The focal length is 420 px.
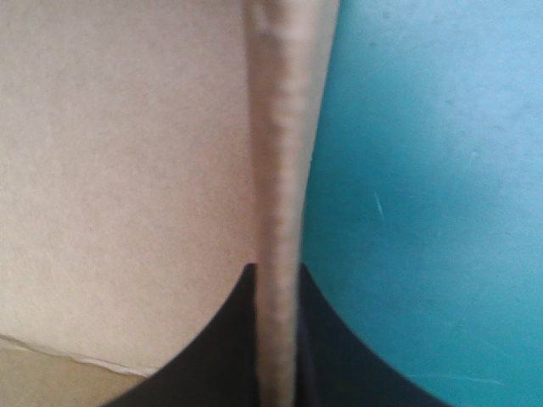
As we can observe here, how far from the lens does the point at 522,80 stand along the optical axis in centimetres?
13.2

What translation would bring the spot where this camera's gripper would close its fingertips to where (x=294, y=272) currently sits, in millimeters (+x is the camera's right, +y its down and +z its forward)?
(5, -8, -10)

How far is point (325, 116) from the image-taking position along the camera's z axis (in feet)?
0.49

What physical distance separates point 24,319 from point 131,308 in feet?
0.20

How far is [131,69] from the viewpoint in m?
0.15

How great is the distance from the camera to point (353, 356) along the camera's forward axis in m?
0.07

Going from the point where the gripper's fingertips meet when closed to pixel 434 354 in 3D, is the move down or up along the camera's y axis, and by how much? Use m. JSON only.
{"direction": "down", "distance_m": 0.034}

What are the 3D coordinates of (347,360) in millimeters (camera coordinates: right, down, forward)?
(13, 31, 73)

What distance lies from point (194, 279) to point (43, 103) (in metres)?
0.09

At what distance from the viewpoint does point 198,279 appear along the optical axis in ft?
0.57

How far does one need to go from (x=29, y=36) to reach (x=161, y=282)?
10.9 centimetres

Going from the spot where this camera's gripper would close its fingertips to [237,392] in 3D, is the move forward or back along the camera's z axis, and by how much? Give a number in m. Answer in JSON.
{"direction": "back", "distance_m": 0.061}

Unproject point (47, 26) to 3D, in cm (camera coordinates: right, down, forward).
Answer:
(-8.3, -5.9, 15.8)

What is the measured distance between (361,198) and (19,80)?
14.1cm

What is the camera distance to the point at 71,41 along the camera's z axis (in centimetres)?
15.8

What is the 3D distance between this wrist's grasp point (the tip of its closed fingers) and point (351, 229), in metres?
0.05

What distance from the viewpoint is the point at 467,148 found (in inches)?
5.57

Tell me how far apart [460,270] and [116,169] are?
136 millimetres

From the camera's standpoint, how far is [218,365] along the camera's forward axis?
0.07m

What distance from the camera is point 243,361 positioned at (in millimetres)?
72

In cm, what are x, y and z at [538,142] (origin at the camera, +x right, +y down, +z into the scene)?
(8.6, -1.3, 13.6)

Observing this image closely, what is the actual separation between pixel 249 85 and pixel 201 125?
0.077ft
